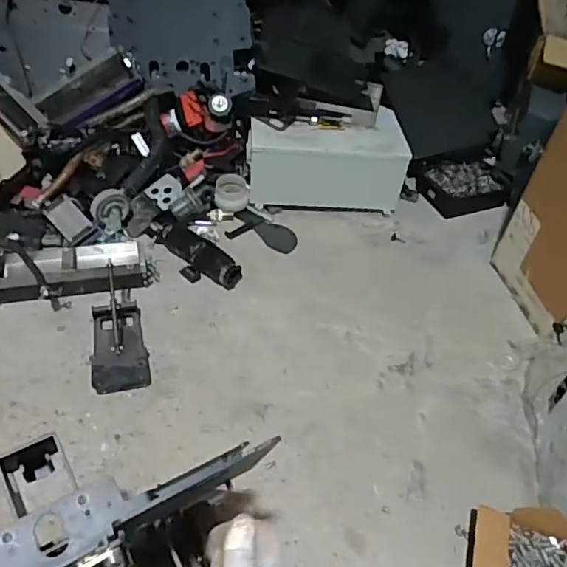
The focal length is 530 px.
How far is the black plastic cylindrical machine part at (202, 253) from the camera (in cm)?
131.8
